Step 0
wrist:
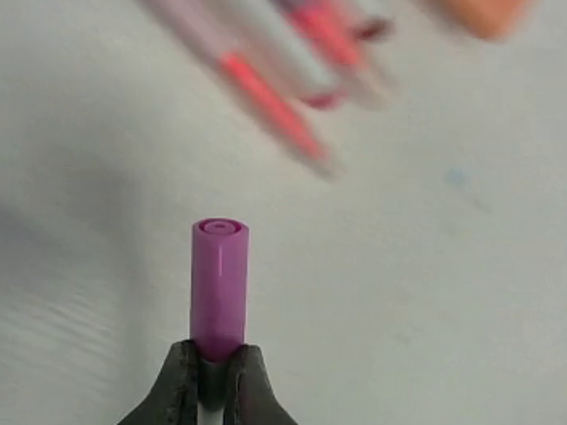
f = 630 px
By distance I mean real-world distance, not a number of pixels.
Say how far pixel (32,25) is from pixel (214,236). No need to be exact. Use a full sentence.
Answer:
Pixel (32,25) and pixel (214,236) sit about 3 in from each other.
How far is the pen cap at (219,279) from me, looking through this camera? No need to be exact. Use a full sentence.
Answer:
The pen cap at (219,279) lies at roughly 5 in from the camera.
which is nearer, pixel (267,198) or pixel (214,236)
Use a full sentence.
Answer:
Pixel (267,198) and pixel (214,236) differ in depth, and the closer of them is pixel (214,236).
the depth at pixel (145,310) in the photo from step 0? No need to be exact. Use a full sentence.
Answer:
The picture puts pixel (145,310) in the photo from step 0 at a depth of 8 in.
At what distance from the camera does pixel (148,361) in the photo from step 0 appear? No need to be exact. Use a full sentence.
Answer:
The camera is separated from pixel (148,361) in the photo from step 0 by 8 in.
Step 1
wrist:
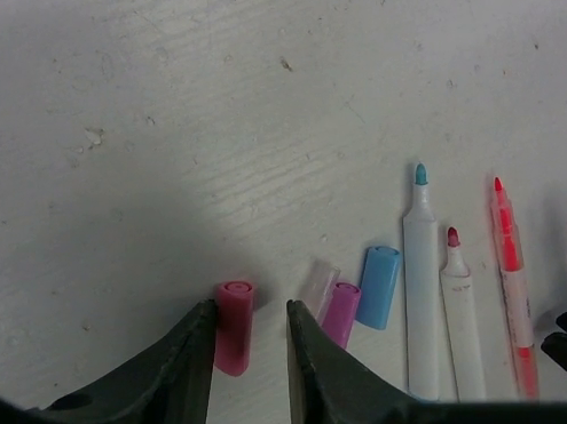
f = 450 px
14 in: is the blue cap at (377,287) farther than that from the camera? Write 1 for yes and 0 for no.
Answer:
0
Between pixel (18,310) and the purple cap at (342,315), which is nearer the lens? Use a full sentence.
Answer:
Between the purple cap at (342,315) and pixel (18,310), the one more in the foreground is pixel (18,310).
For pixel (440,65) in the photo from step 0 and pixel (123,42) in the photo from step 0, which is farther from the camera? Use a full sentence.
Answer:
Seen from the camera, of pixel (440,65) in the photo from step 0 and pixel (123,42) in the photo from step 0 the further one is pixel (440,65) in the photo from step 0.
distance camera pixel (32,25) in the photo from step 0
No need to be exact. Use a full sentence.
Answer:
Seen from the camera, pixel (32,25) in the photo from step 0 lies at a depth of 6 in.
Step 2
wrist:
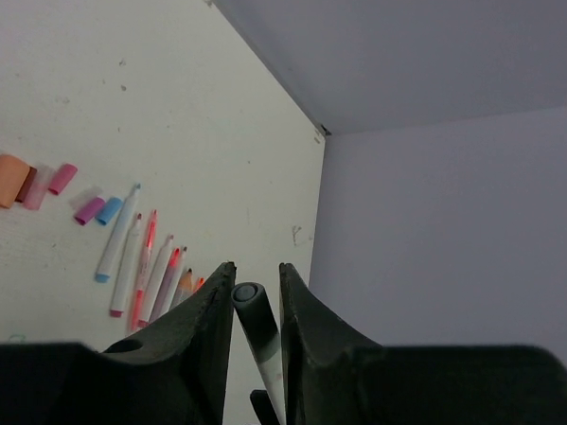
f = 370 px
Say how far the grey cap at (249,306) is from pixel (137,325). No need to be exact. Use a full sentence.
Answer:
The grey cap at (249,306) and pixel (137,325) sit about 13 in from each other.
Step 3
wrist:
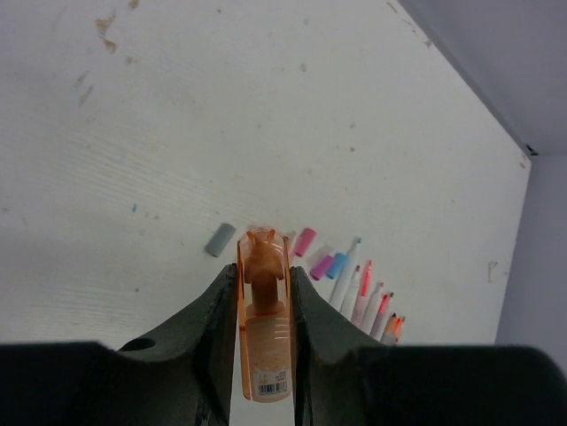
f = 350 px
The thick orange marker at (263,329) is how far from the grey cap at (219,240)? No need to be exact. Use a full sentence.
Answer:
The distance of the grey cap at (219,240) from the thick orange marker at (263,329) is about 7 in.
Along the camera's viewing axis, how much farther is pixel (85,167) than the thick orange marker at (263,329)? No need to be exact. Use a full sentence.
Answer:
Behind the thick orange marker at (263,329), at a greater camera distance, sits pixel (85,167), by 4 in.
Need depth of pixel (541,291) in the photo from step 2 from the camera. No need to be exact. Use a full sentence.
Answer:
Relative to the camera, pixel (541,291) in the photo from step 2 sits at a depth of 26 in.
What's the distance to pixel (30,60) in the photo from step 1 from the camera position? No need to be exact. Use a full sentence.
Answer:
Pixel (30,60) in the photo from step 1 sits 4 in from the camera.
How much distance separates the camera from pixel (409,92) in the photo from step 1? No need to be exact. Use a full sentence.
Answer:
The distance between the lens and pixel (409,92) in the photo from step 1 is 6 in.
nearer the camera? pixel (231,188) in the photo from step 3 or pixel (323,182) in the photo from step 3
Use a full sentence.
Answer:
Between pixel (231,188) in the photo from step 3 and pixel (323,182) in the photo from step 3, the one closer to the camera is pixel (231,188) in the photo from step 3.
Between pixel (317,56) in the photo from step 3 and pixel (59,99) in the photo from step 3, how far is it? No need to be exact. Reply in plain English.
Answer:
Straight-line distance, pixel (59,99) in the photo from step 3 to pixel (317,56) in the photo from step 3: 10 in.
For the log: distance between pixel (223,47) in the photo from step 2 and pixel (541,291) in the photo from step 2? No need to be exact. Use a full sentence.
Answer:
The actual distance between pixel (223,47) in the photo from step 2 and pixel (541,291) in the photo from step 2 is close to 27 in.
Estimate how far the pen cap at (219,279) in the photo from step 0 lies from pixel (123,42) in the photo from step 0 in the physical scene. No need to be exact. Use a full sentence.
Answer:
A straight line from pixel (123,42) in the photo from step 0 to the pen cap at (219,279) in the photo from step 0 would be 3 in long.
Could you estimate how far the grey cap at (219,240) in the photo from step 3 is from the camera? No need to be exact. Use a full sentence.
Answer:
The grey cap at (219,240) in the photo from step 3 appears at a camera distance of 12 in.
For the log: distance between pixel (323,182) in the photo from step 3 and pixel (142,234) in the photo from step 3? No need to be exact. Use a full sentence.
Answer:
Measured point to point, pixel (323,182) in the photo from step 3 and pixel (142,234) in the photo from step 3 are 8 in apart.
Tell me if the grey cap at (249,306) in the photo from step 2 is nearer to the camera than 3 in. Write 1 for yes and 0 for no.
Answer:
0
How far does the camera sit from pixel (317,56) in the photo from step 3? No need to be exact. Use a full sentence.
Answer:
The camera sees pixel (317,56) in the photo from step 3 at a depth of 14 in.
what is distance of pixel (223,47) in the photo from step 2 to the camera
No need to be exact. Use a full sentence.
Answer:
The picture puts pixel (223,47) in the photo from step 2 at a depth of 22 in.
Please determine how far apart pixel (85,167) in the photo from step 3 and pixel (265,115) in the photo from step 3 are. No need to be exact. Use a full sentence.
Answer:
The Euclidean distance from pixel (85,167) in the photo from step 3 to pixel (265,115) in the photo from step 3 measures 6 in.
